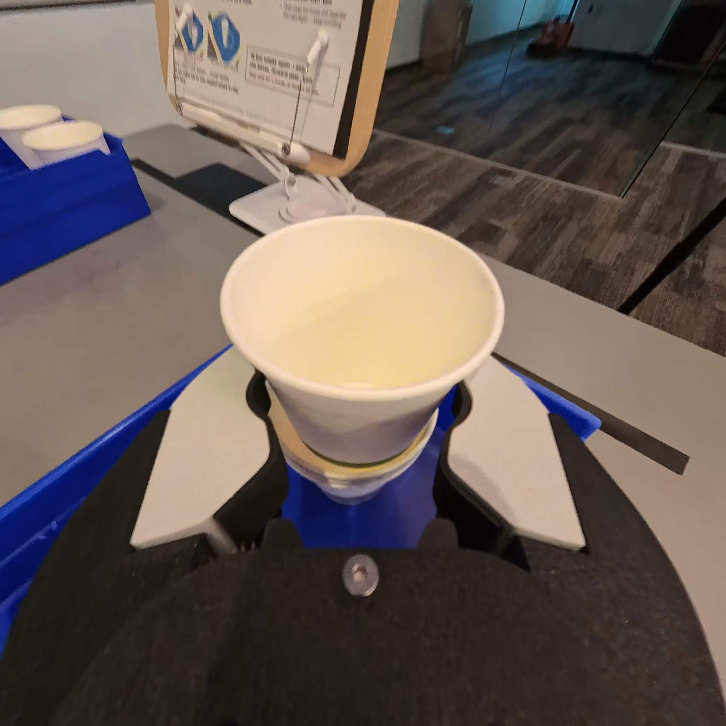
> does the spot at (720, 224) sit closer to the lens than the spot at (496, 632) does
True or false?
False
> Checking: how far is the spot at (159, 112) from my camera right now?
239 centimetres
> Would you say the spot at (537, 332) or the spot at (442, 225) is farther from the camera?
The spot at (442, 225)
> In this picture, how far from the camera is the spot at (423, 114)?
307 centimetres
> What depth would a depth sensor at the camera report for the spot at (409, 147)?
253 centimetres
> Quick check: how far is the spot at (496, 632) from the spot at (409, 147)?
311 centimetres
